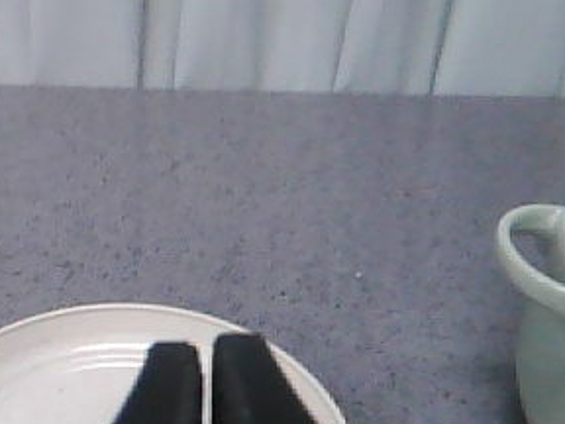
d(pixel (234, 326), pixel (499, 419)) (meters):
0.136
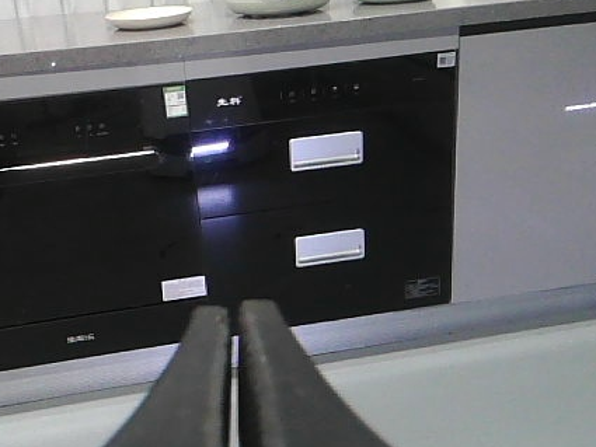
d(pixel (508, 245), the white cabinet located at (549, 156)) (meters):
0.233
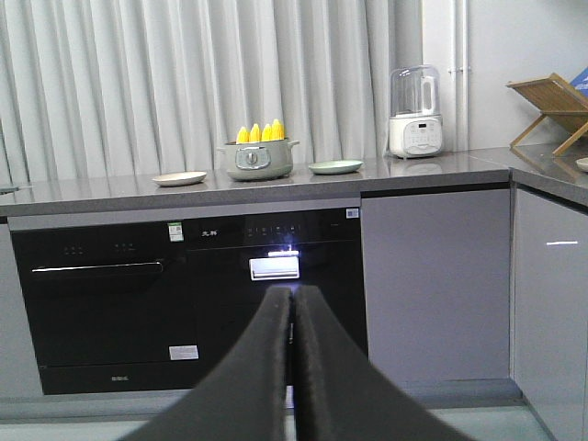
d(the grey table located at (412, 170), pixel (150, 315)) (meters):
1.029
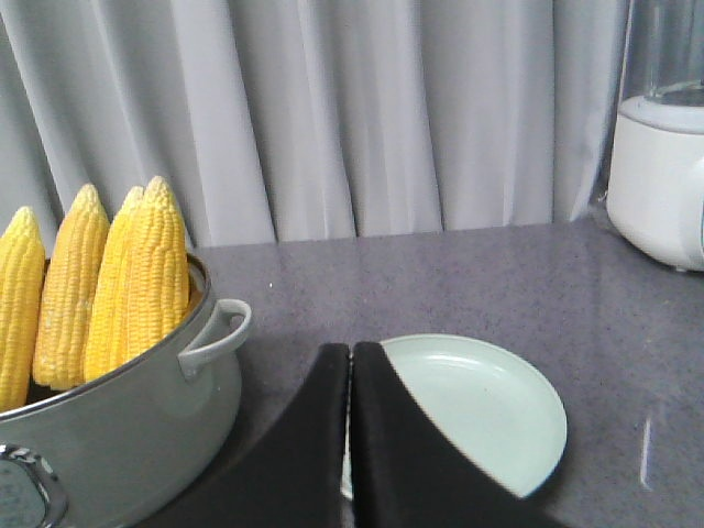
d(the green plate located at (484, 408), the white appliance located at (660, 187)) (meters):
0.327
